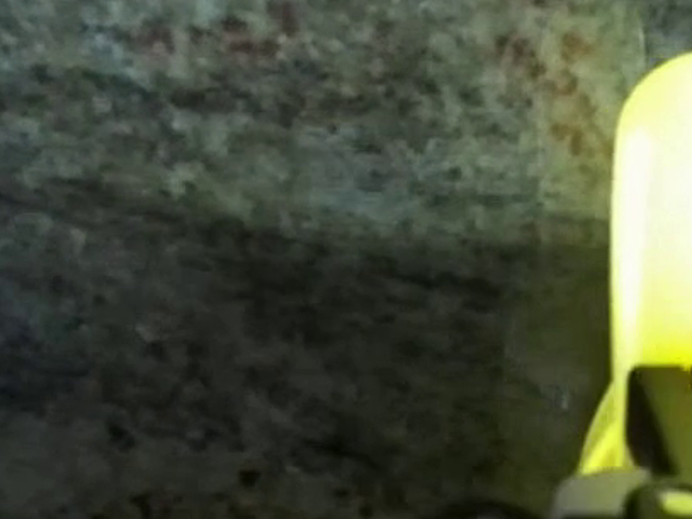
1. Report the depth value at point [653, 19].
It's roughly 8.1 inches from the lens.
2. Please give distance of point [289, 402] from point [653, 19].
The distance is about 3.7 inches.
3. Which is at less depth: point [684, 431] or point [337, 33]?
Point [684, 431] is nearer.
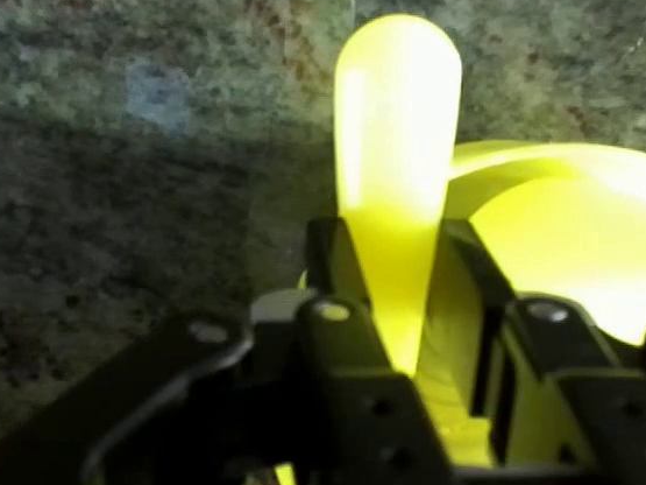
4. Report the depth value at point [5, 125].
It's roughly 8.1 inches from the lens.
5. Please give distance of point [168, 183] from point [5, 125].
The distance is about 1.7 inches.
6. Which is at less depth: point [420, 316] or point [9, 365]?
Point [420, 316] is nearer.
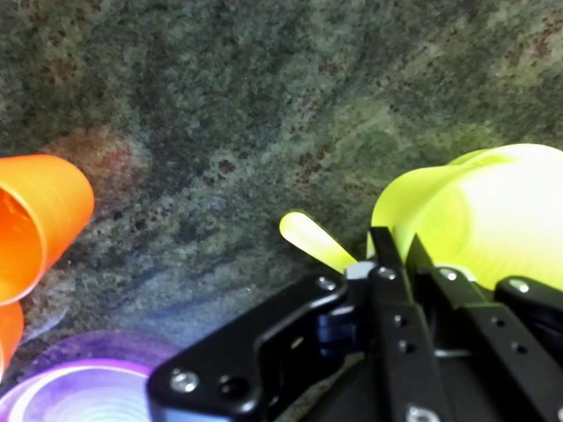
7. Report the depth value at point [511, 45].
It's roughly 10.5 inches from the lens.
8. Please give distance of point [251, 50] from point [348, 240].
The distance is about 5.8 inches.
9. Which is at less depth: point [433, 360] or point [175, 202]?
Point [433, 360] is nearer.
